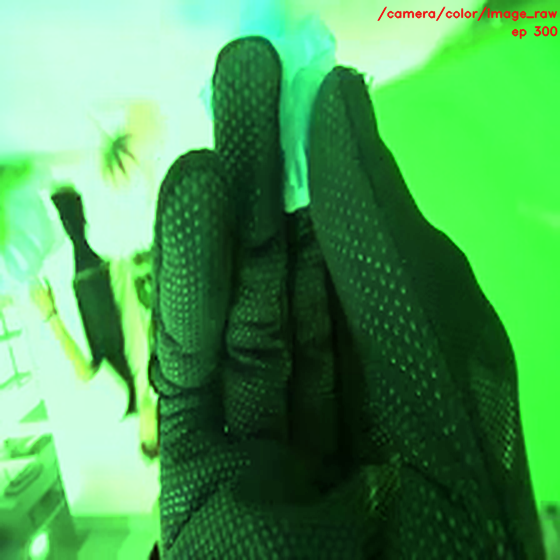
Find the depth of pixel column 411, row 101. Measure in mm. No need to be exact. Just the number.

1034

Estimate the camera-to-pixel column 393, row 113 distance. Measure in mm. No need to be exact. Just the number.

1057

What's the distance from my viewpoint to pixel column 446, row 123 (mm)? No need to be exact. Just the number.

1013

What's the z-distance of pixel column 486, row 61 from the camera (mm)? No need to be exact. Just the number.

945

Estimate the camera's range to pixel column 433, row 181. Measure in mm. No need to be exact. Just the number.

1058

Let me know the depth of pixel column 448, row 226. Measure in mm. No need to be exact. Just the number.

1074

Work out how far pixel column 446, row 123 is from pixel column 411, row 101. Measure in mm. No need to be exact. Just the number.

131

